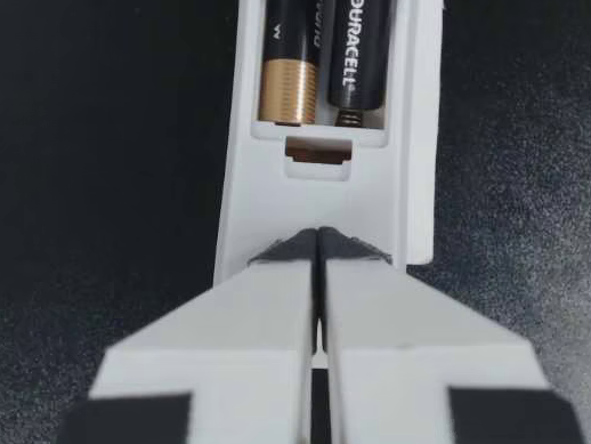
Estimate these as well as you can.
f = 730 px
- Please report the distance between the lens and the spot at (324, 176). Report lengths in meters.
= 0.156
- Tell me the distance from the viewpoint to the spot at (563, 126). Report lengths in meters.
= 0.187
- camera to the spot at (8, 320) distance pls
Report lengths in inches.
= 7.5
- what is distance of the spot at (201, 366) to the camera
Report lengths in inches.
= 2.5
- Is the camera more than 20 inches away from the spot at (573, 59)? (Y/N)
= N.
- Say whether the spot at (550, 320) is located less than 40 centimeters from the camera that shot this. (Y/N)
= Y.
